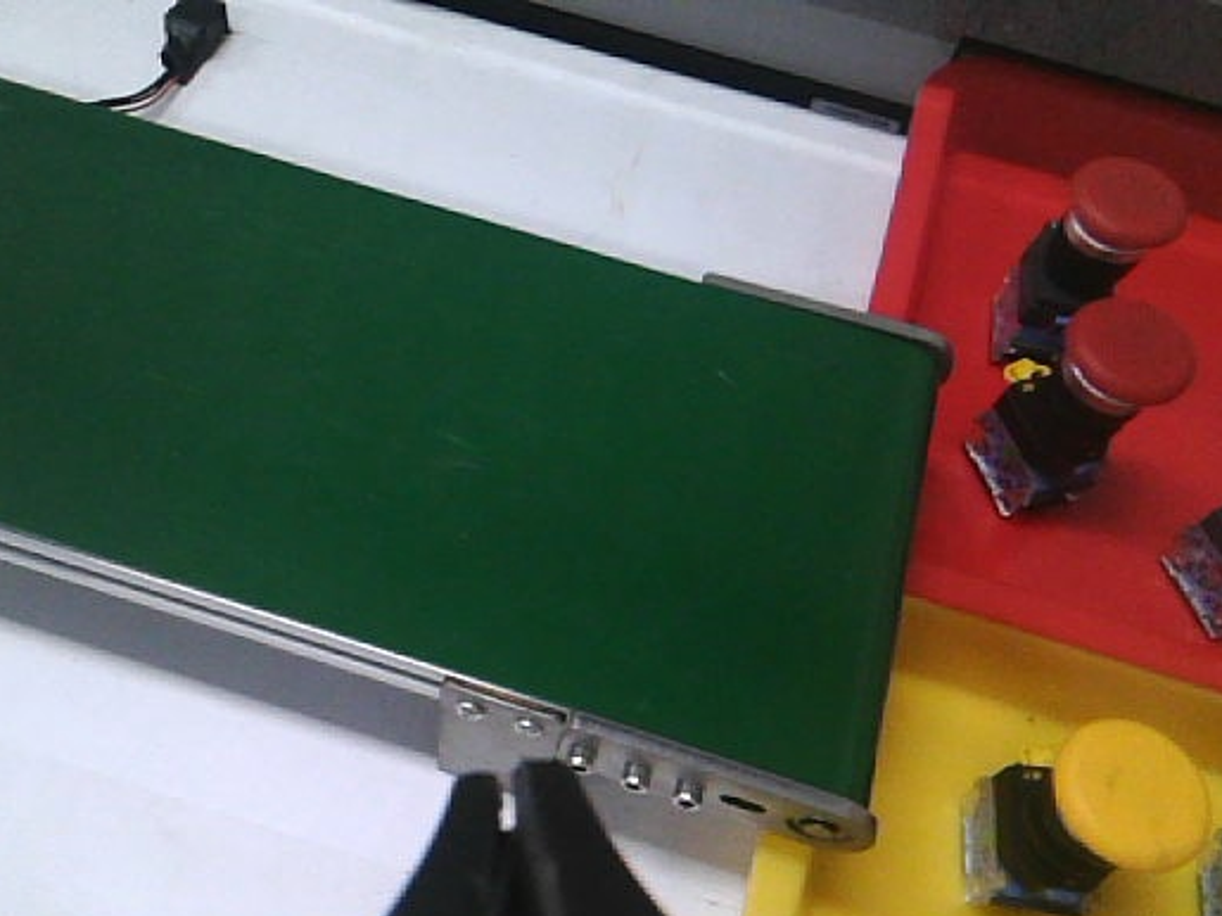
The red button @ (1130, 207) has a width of three centimetres.
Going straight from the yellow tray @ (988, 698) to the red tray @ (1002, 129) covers twenty-five centimetres.
